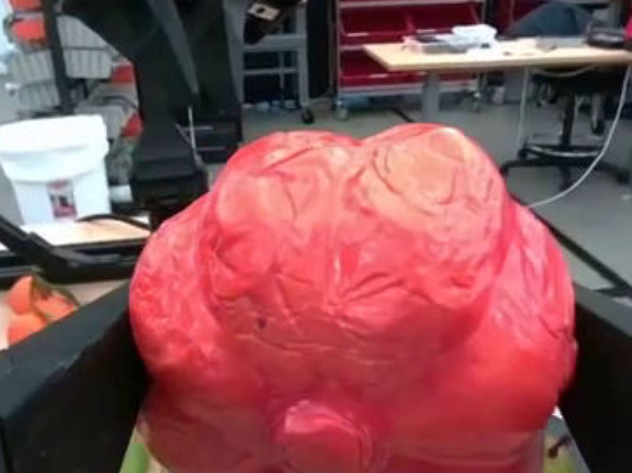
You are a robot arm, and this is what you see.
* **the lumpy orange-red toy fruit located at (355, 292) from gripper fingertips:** 4 cm.
